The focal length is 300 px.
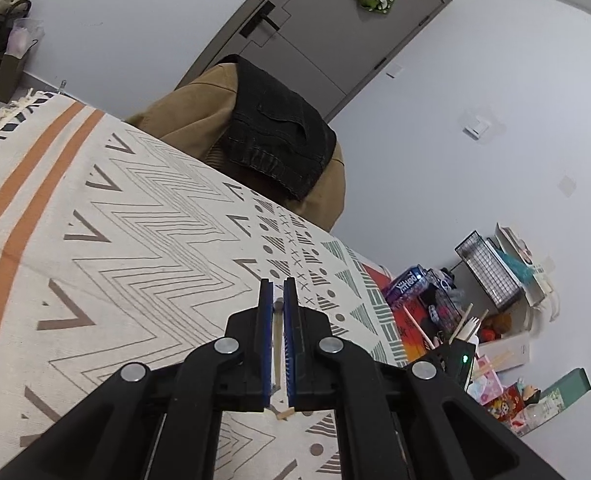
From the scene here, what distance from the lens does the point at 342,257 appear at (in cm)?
63.1

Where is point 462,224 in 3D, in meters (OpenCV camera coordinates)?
(0.646, -0.045, 1.031)

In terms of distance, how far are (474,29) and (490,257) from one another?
1335 mm

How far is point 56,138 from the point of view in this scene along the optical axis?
0.789 ft

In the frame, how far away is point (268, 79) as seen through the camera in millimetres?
564

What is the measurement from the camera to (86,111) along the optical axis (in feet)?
1.018

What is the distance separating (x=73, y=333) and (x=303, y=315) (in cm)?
17.3

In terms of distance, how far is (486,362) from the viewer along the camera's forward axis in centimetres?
64.7

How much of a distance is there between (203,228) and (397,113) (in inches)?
55.71

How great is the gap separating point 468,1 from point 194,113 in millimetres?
1951

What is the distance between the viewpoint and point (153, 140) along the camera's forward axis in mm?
392

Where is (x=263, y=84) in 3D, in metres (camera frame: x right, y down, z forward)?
(-0.062, -0.311, 0.545)

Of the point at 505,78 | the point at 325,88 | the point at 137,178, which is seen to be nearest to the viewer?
the point at 137,178

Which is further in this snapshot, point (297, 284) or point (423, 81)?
point (423, 81)

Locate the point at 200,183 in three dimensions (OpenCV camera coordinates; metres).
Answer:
(-0.139, -0.081, 0.416)

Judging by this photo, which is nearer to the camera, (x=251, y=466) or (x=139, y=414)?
(x=139, y=414)

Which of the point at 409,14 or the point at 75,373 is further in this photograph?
the point at 409,14

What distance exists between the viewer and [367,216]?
1388 mm

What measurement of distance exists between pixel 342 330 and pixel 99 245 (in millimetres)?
348

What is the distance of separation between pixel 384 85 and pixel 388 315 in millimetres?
1491

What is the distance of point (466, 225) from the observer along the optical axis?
101.7cm

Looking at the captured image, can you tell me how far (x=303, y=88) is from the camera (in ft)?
5.271

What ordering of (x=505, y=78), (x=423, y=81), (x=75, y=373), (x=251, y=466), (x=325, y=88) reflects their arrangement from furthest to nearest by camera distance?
(x=325, y=88), (x=423, y=81), (x=505, y=78), (x=251, y=466), (x=75, y=373)
